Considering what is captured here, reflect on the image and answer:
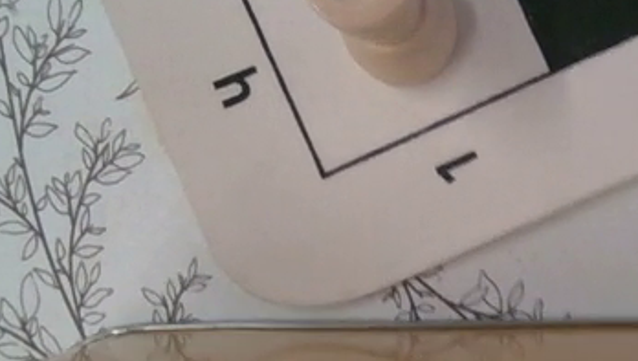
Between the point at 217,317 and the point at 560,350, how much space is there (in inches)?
2.14

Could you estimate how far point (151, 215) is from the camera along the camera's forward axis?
130 mm

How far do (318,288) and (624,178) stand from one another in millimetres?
49

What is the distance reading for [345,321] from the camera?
12.1 centimetres

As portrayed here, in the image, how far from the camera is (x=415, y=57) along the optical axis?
4.38 inches

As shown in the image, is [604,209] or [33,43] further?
[33,43]

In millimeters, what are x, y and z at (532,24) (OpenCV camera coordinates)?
(32, -23, 114)

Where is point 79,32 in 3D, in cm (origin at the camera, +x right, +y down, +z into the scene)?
(-3.6, -2.3, 13.5)

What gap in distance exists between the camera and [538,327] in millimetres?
114

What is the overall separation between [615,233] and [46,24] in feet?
0.308

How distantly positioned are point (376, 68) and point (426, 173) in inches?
0.66

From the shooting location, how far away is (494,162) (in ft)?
0.377

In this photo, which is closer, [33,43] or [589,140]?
[589,140]

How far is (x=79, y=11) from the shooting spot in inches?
5.31

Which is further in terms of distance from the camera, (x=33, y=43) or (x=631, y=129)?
(x=33, y=43)

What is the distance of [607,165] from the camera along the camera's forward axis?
0.362ft

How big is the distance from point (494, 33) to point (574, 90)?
0.048 ft

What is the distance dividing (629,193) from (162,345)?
0.072m

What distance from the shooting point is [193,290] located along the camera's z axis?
0.419 feet

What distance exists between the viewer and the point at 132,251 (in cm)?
13.1

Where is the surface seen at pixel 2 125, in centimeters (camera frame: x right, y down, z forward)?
(-4.9, -0.8, 13.7)
